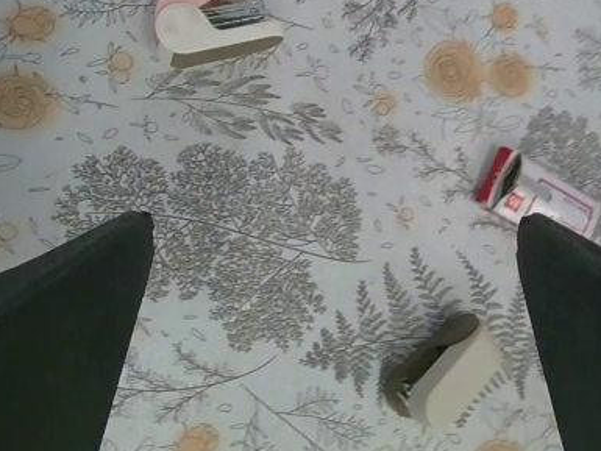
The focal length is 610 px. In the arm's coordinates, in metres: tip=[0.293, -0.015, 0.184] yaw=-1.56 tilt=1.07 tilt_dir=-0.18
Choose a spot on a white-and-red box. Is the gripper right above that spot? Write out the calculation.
White-and-red box: pixel (536, 195)
Where the gripper would land: (222, 235)
Gap right in the image ≈ 0.181 m
Gap up in the image ≈ 0.025 m
Image right, in the arm's axes = (cos(yaw), sin(yaw)) = (cos(-1.56), sin(-1.56)) = (0.011, -1.000)
Image up, in the arm's axes = (-sin(yaw), cos(yaw)) = (1.000, 0.011)
Move = gap right * image right + gap up * image up = 0.181 * (0.011, -1.000) + 0.025 * (1.000, 0.011) = (0.027, -0.181) m
Target = tip + move = (0.293, -0.015) + (0.027, -0.181) = (0.320, -0.196) m
Length of the move = sqrt(0.027^2 + (-0.181)^2) = 0.183 m
Lined up (within 0.02 m)? 0.183 >= 0.02, so no
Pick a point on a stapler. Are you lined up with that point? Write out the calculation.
Stapler: pixel (216, 16)
Where the gripper would land: (222, 235)
Gap right in the image ≈ -0.011 m
Gap up in the image ≈ 0.108 m
Image right, in the arm's axes = (cos(yaw), sin(yaw)) = (cos(-1.56), sin(-1.56)) = (0.011, -1.000)
Image up, in the arm's axes = (-sin(yaw), cos(yaw)) = (1.000, 0.011)
Move = gap right * image right + gap up * image up = -0.011 * (0.011, -1.000) + 0.108 * (1.000, 0.011) = (0.108, 0.012) m
Target = tip + move = (0.293, -0.015) + (0.108, 0.012) = (0.401, -0.003) m
Length of the move = sqrt(0.108^2 + 0.012^2) = 0.109 m
Lined up (within 0.02 m)? 0.109 >= 0.02, so no
